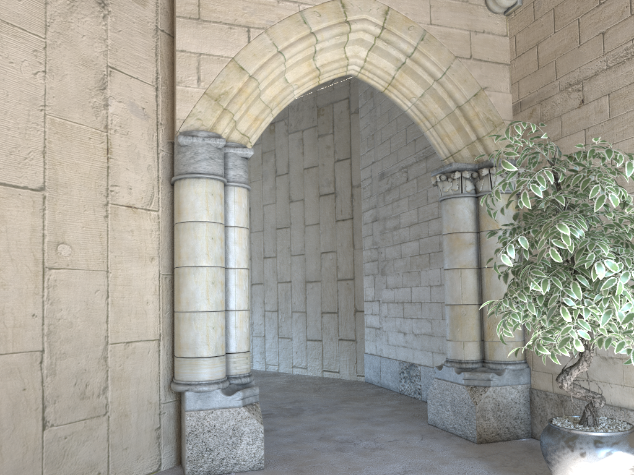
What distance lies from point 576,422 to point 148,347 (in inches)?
81.0

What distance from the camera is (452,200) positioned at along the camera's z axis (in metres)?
3.56

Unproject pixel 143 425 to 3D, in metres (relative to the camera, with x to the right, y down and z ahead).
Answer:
(-0.87, 0.82, 2.76)

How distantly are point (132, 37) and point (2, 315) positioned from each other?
155cm

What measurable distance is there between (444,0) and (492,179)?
1.18m

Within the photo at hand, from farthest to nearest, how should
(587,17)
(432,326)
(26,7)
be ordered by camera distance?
(432,326), (587,17), (26,7)

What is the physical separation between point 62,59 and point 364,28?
172cm

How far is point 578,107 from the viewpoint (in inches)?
119

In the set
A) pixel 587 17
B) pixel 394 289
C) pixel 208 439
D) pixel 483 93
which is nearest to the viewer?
pixel 208 439

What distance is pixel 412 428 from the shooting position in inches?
145

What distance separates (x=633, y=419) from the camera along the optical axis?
2.67 m

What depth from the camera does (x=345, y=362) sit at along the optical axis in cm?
602

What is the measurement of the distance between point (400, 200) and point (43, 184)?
11.0ft

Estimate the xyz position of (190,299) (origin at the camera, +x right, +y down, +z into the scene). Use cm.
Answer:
(-65, 18, 280)

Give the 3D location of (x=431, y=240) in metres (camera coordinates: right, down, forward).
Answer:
(0.95, -0.19, 4.53)

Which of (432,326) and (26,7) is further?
(432,326)

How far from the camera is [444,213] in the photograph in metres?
3.62

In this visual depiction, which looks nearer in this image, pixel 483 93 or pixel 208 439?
pixel 208 439

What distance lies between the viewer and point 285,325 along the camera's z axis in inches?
263

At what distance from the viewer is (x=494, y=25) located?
3571mm

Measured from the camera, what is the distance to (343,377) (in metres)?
6.03

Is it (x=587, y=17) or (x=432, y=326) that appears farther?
(x=432, y=326)

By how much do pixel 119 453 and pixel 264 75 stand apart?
2106 mm
